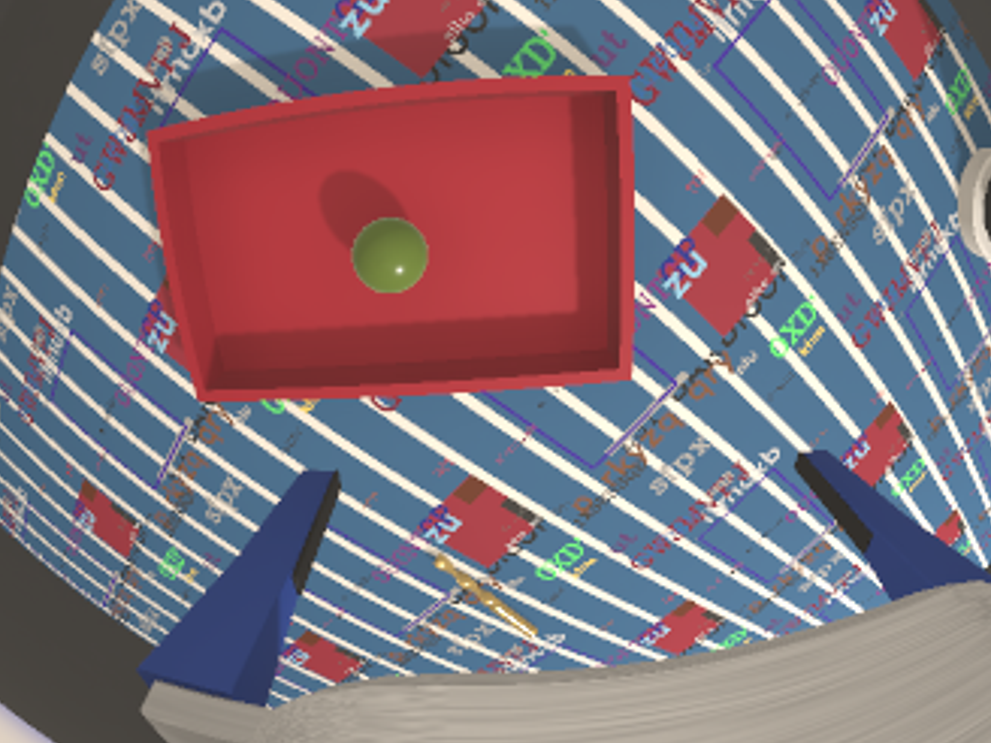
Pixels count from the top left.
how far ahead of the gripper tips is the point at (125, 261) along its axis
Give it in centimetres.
Roughly 20.1 centimetres.
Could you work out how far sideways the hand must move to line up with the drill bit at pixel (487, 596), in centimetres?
1.7 centimetres left.
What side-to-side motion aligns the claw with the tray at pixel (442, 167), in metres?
0.043 metres left.
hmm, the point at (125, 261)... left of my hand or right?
Left.
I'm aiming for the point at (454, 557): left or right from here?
Left.
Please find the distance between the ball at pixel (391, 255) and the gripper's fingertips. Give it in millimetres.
Roughly 175 millimetres.
